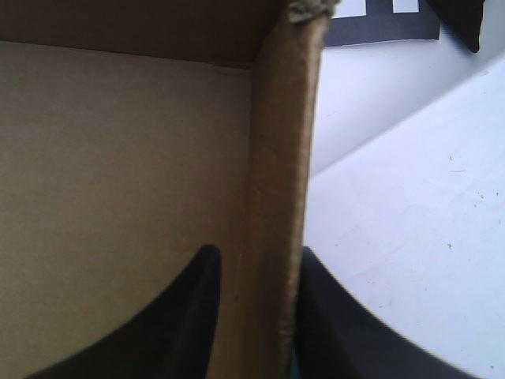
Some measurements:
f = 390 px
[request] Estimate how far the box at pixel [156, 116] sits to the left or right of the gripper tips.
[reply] left 0.045 metres
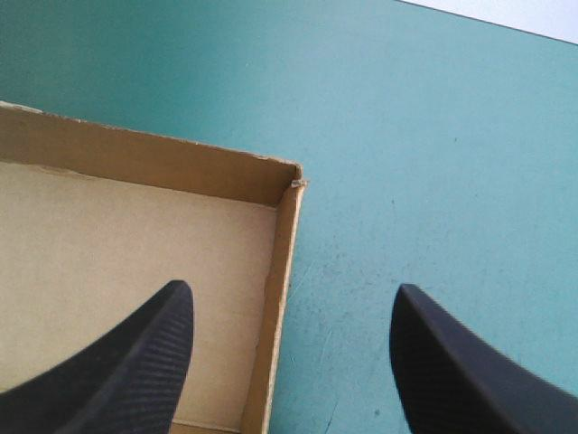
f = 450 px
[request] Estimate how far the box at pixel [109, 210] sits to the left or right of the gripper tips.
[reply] left 0.149 metres
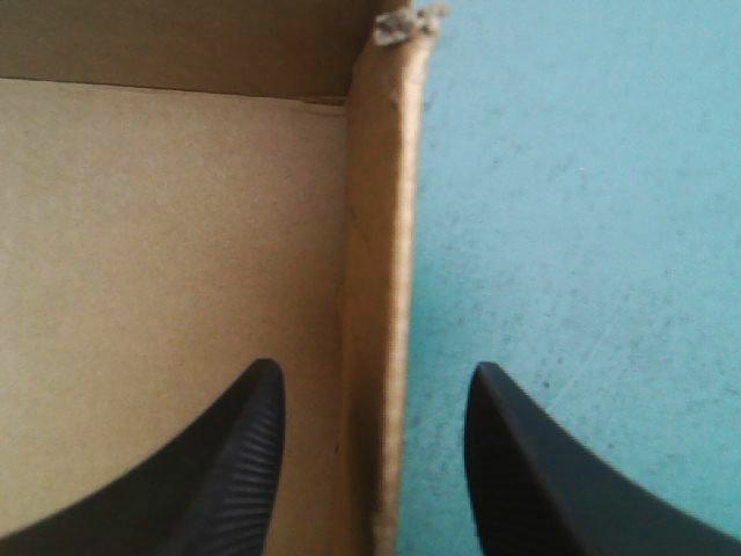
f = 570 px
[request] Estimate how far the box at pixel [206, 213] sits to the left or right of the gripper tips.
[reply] left 0.055 metres
